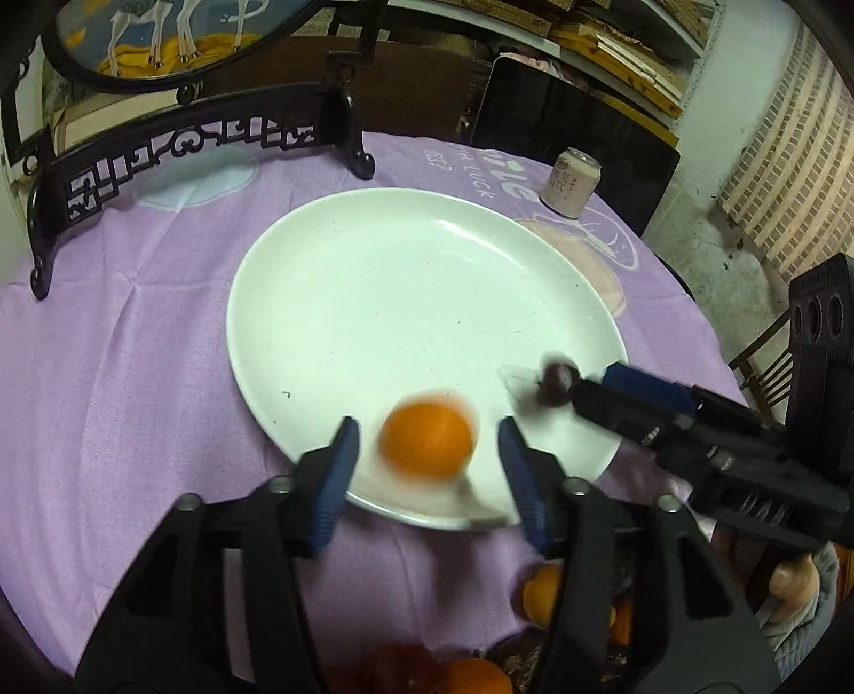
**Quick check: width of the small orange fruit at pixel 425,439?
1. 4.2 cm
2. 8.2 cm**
1. 4.2 cm

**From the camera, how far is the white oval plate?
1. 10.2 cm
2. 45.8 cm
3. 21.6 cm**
3. 21.6 cm

